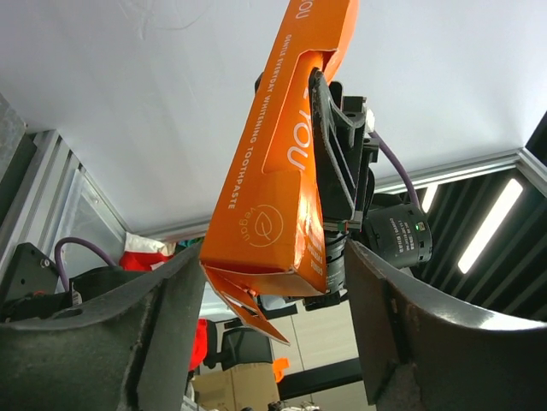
Between the spot at 97,260 and the spot at 57,44, which is further from where the shot was taken?
That's the spot at 97,260.
How far from the spot at 201,113 is the spot at 104,317, in millimetres?
Around 525 millimeters.
Does the spot at 104,317 lie farther from the camera than the spot at 412,74?
No
Work out which of the spot at 149,374 and the spot at 201,113 is closer to the camera.
Going with the spot at 149,374.
If you measured straight from the spot at 97,260 to the spot at 412,74 with a ruler, what would you get, in millimetres?
Just about 626 millimeters.
What distance is there between the spot at 57,44 and the spot at 149,374, in millimetres?
I'd say 494 millimeters.
What's the depth to the spot at 359,346, in millimetres?
Looks like 122 millimeters.
